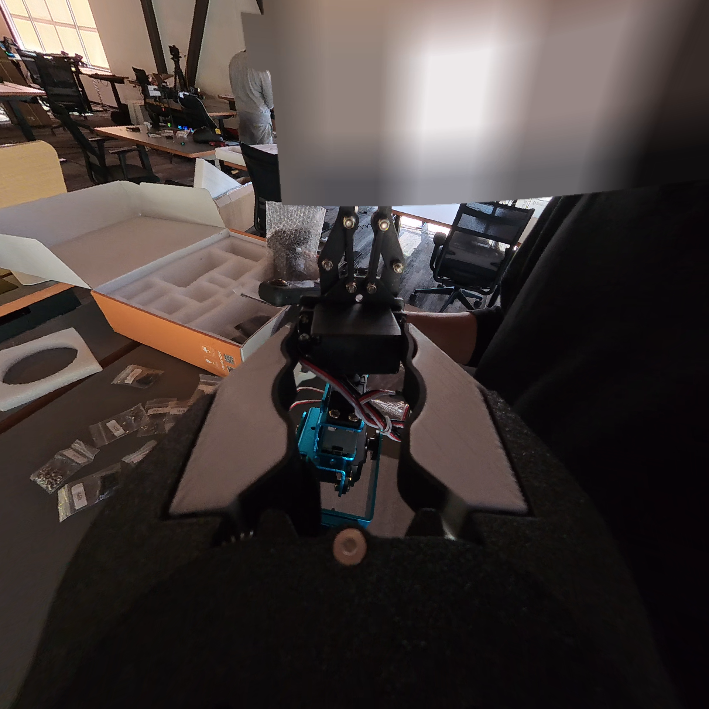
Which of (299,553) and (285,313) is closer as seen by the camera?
(299,553)

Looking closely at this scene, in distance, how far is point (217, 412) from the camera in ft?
0.275

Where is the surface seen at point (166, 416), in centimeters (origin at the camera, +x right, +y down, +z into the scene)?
(-26.9, 8.8, 42.5)

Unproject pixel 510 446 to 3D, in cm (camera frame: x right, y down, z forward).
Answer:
(3.9, 2.3, 7.5)

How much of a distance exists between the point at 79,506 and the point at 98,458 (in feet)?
0.194

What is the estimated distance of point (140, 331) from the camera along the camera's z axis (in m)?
0.496

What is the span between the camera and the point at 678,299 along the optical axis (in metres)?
0.166

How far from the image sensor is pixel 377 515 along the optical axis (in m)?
0.365

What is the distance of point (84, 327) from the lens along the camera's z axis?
0.537 metres

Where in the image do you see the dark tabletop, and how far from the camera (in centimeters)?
(34,537), 31.1 centimeters

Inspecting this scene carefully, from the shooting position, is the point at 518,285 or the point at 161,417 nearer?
the point at 518,285

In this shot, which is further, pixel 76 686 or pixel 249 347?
pixel 249 347

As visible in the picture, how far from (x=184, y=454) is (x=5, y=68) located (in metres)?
8.718

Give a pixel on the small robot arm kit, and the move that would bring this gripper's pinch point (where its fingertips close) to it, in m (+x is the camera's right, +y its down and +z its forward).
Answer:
(345, 383), offset (-0.004, 0.028, -0.011)

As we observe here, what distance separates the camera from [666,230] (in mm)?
175

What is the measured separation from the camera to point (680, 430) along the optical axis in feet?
0.516

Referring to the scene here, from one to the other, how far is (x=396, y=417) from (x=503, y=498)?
9.54 inches

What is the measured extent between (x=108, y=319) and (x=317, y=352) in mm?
567

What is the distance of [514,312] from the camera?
0.316 meters
